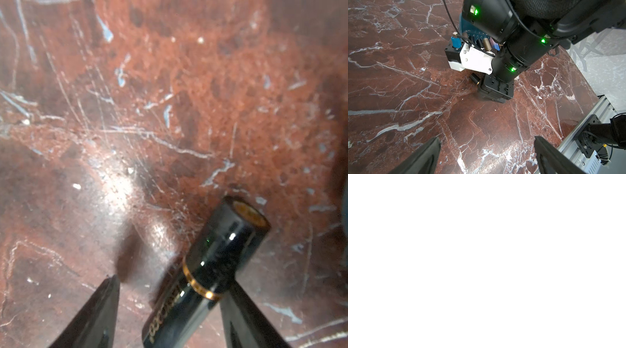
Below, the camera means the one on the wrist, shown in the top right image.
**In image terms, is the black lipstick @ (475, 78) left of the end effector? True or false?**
True

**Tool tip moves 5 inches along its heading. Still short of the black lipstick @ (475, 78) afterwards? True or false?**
True

